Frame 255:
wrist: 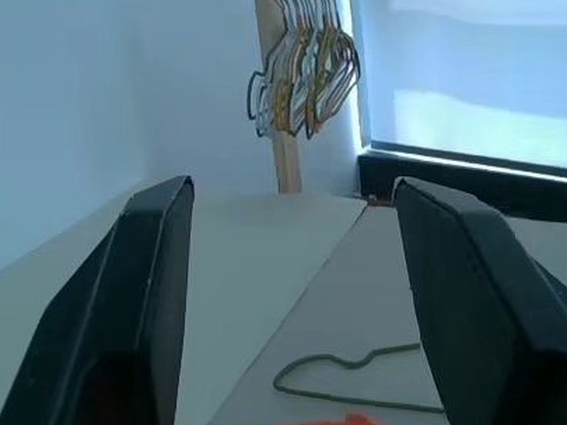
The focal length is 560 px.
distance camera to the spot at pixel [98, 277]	3 inches
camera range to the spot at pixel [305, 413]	18 inches
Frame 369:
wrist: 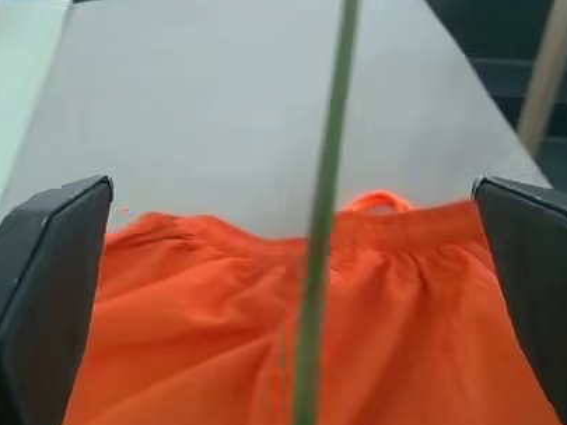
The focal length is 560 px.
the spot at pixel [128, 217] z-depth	14 inches
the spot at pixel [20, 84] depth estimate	20 inches
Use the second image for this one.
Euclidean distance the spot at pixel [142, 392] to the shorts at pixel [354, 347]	4 inches
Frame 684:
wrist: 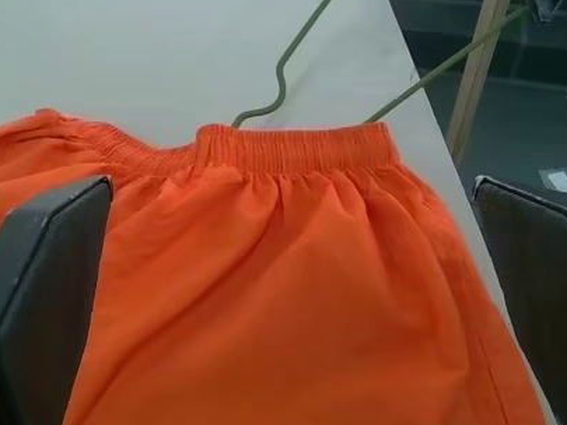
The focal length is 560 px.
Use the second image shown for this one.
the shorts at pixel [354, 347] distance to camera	10 inches
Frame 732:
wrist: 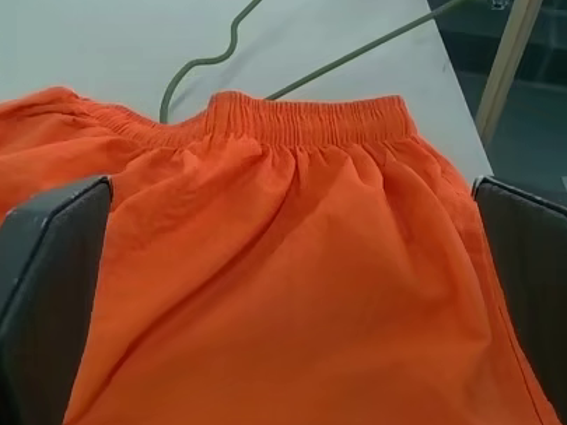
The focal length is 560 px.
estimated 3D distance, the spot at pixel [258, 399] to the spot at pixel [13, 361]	7 inches
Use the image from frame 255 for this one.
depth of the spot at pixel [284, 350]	21 inches
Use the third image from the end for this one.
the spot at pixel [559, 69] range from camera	28 inches
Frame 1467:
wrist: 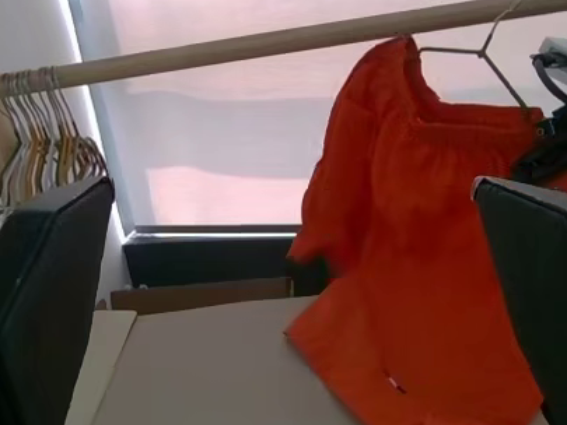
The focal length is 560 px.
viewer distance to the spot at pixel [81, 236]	3 inches
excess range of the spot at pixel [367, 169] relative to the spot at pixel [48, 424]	22 inches
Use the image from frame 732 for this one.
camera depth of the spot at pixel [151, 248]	10 inches
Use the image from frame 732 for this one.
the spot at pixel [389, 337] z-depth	10 inches
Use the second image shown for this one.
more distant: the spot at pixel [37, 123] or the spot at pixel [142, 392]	the spot at pixel [37, 123]
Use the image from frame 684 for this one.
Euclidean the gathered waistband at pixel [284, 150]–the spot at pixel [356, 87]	4 inches
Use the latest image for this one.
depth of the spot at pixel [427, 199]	23 inches
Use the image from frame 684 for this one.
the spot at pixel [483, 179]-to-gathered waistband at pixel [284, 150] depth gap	8 inches
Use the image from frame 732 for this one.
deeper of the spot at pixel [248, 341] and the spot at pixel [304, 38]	the spot at pixel [304, 38]
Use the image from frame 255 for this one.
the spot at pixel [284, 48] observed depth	32 inches
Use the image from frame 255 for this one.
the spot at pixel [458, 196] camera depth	4 inches
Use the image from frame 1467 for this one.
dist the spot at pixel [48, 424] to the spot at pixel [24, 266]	1 inch
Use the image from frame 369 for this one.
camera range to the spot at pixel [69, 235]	3 inches
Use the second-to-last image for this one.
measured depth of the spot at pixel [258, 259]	10 inches
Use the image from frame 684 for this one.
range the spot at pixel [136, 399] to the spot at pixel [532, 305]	7 inches
